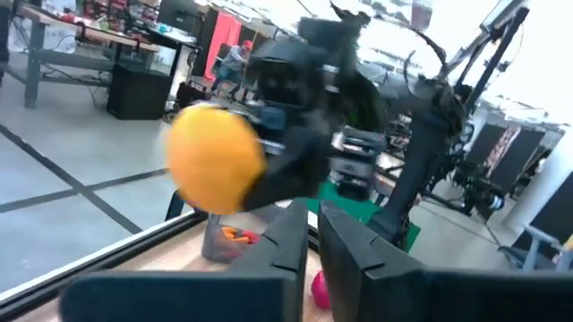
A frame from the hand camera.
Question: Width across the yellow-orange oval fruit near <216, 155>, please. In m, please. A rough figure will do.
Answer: 0.06 m.

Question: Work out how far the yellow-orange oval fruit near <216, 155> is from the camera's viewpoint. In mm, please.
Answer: 172 mm.

